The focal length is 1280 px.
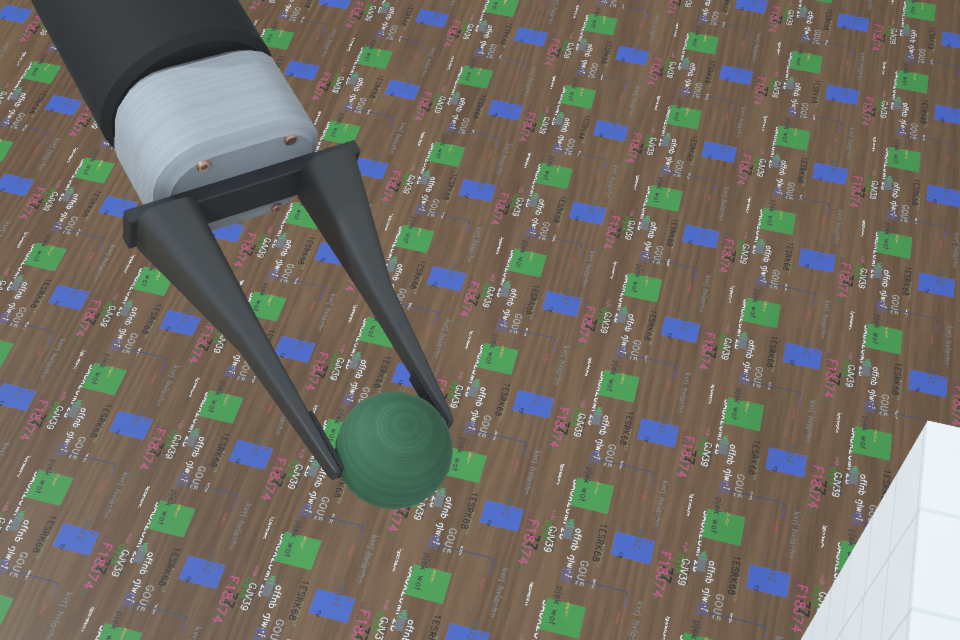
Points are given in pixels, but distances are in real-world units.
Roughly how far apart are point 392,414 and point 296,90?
61.19 inches

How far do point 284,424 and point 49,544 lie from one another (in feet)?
1.01

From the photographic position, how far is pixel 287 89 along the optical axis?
0.48 meters

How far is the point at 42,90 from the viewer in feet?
6.27

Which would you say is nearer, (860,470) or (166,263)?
(166,263)

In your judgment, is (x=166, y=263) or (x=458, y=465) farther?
(x=458, y=465)

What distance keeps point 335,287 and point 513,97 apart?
16.59 inches

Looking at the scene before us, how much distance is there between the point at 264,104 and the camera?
462 mm

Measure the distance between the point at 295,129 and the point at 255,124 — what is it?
1.6 cm

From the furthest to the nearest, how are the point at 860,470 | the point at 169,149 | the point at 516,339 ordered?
the point at 516,339
the point at 860,470
the point at 169,149

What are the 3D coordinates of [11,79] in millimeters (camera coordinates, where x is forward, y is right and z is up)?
(1924, -703, 361)

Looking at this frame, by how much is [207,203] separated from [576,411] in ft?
3.84

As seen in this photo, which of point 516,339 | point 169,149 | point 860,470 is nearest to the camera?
point 169,149

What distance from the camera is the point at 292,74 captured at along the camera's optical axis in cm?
192.8

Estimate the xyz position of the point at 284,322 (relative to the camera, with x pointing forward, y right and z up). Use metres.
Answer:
(1.677, -0.256, -0.003)

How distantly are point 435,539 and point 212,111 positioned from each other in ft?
3.61

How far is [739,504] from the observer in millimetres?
1529

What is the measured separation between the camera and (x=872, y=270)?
1721 millimetres

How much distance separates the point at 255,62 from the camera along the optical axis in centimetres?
47.3

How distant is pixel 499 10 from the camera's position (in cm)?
200.4

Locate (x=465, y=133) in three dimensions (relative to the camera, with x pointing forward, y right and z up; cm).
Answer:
(186.1, -2.1, 27.1)

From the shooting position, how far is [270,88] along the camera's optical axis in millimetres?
468
